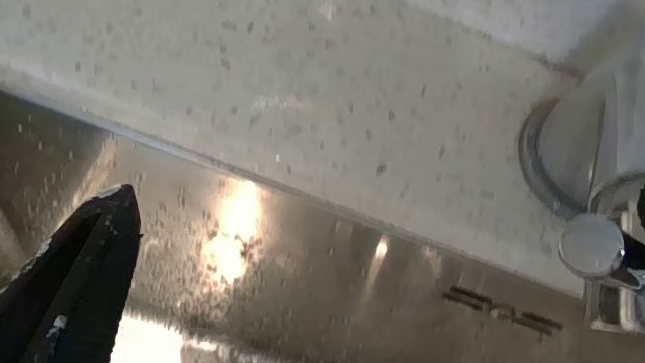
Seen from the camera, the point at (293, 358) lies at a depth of 40.1 centimetres.
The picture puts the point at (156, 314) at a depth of 40.6 centimetres.
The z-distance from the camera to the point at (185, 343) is 40.5 centimetres.
